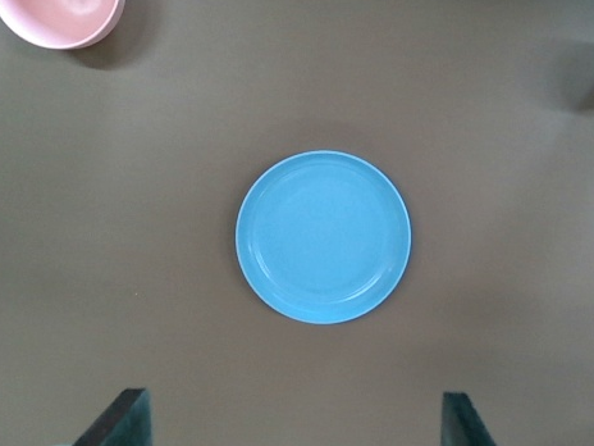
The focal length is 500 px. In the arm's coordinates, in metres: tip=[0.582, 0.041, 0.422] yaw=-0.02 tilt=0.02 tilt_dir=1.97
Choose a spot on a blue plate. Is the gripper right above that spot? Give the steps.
Blue plate: pixel (323, 236)
Where the gripper would land: (324, 240)
Offset right in the picture ~ -0.001 m
Offset up in the picture ~ 0.004 m
Picture right, in the arm's axes = (cos(yaw), sin(yaw)) = (cos(-0.02), sin(-0.02)) = (1.000, -0.020)
Picture up, in the arm's axes = (-sin(yaw), cos(yaw)) = (0.020, 1.000)
Move = offset right * picture right + offset up * picture up = -0.001 * (1.000, -0.020) + 0.004 * (0.020, 1.000) = (-0.001, 0.004) m
Goal = tip + move = (0.582, 0.041) + (-0.001, 0.004) = (0.581, 0.045) m
Distance to move = sqrt((-0.001)**2 + 0.004**2) = 0.004 m
Lined up (within 0.02 m)? 0.004 < 0.02, so yes
